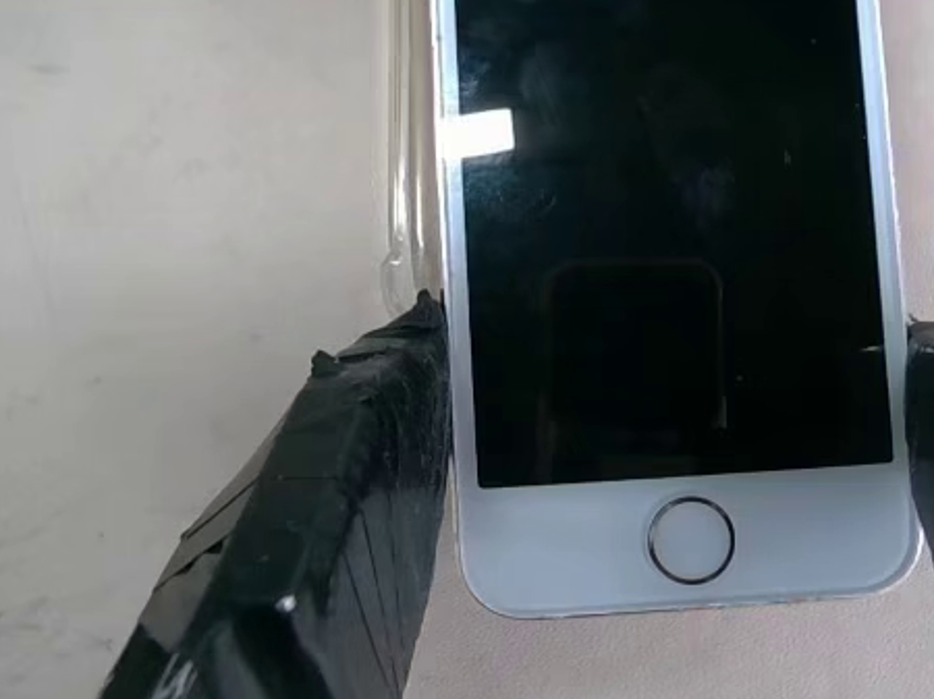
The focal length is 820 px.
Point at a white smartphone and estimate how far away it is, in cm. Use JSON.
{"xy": [669, 210], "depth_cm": 9.5}
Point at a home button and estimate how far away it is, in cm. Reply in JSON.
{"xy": [692, 536], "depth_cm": 9.4}
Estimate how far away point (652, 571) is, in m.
0.09
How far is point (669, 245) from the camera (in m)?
0.09
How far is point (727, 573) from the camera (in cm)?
9.3
